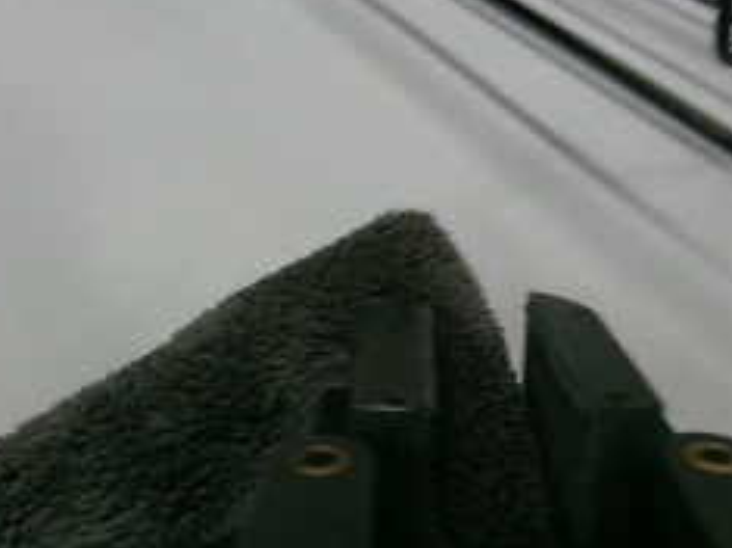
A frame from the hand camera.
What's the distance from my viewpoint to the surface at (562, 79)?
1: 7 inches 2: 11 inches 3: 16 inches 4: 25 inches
1: 7 inches
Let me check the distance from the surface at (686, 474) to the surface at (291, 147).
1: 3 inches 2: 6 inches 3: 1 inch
2: 6 inches
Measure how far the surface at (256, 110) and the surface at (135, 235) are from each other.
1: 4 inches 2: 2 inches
2: 2 inches
